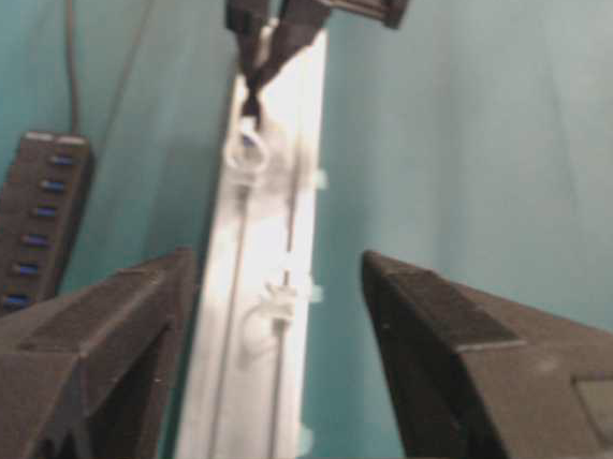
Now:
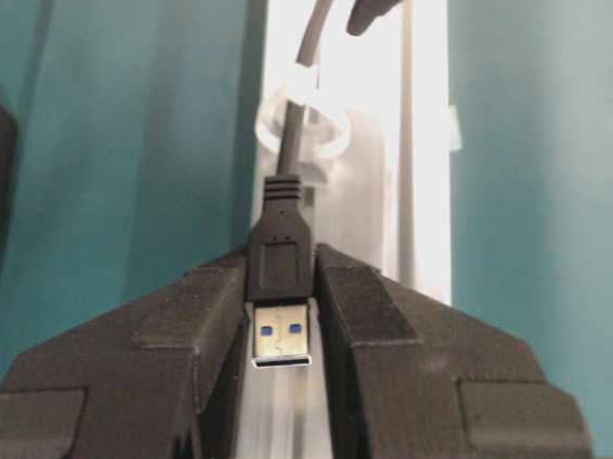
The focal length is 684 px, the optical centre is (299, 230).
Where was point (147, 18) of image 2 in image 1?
[170, 112]
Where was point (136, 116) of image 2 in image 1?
[160, 156]
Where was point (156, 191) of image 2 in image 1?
[168, 191]
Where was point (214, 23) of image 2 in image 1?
[205, 117]
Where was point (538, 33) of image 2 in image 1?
[375, 138]
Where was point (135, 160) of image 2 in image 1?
[158, 176]
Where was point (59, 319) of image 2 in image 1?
[110, 245]
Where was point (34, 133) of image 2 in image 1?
[104, 159]
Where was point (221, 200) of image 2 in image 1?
[202, 198]
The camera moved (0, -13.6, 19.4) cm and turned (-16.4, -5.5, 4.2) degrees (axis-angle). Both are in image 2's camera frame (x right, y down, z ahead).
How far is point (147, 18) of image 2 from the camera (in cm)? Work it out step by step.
Same point in image 1: (170, 112)
Lens distortion: small
Without the rotation = (170, 112) rotated by (16.4, 5.5, -4.2) degrees = (212, -94)
Parallax in y = -94 − 18 = -112 px
Pixels from centre = -94 − 230 = -324 px
Depth = (focal length × move down − pixels from centre × move ahead) ÷ parallax = (684 × (-13.6) − (-324) × 19.4) ÷ (-112) = (-9302.4 − (-6285.6)) ÷ (-112) = -3016.8 ÷ (-112) = 26.9 cm
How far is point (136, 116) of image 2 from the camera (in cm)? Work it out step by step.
Same point in image 1: (160, 156)
Lens distortion: small
Without the rotation = (160, 156) rotated by (16.4, 5.5, -4.2) degrees = (207, -42)
Parallax in y = -42 − 116 = -158 px
Pixels from centre = -42 − 230 = -272 px
Depth = (focal length × move down − pixels from centre × move ahead) ÷ parallax = (684 × (-13.6) − (-272) × 19.4) ÷ (-158) = (-9302.4 − (-5276.8)) ÷ (-158) = -4025.6 ÷ (-158) = 25.5 cm
